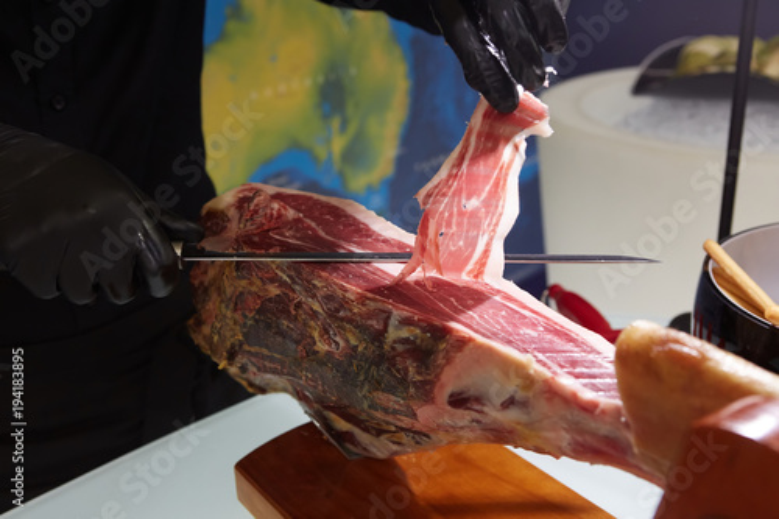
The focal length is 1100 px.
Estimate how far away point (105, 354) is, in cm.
80.8
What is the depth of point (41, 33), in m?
0.720
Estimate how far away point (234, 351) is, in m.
0.711
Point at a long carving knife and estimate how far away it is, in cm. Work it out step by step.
Location: (388, 257)
Endpoints: (178, 248), (655, 262)
Apparent size = √((655 − 178)² + (262 − 248)²) = 477 px
Real size ≈ 28.0 cm
Distance from the camera = focal length × real size / apparent size = 1100 × 28.0 / 477 = 64.6 cm
